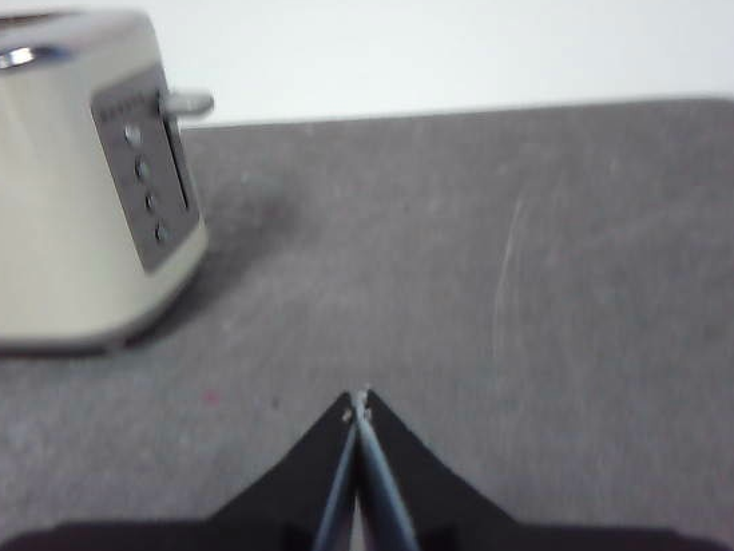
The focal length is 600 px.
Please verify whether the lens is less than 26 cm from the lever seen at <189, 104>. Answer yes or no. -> No.
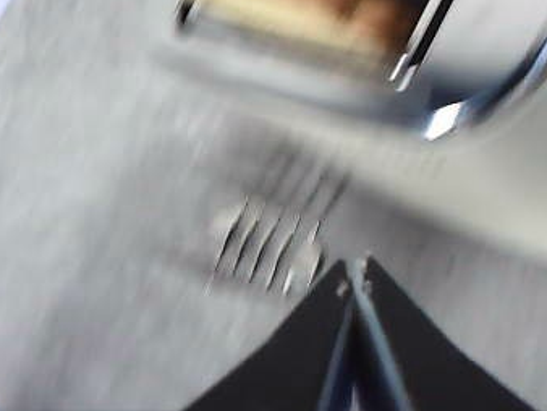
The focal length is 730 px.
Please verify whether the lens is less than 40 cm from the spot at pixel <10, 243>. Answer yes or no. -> No.
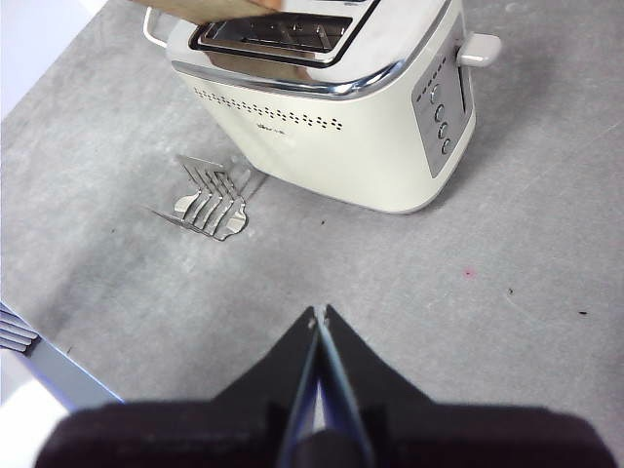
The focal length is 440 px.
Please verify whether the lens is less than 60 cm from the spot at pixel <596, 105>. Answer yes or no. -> Yes.
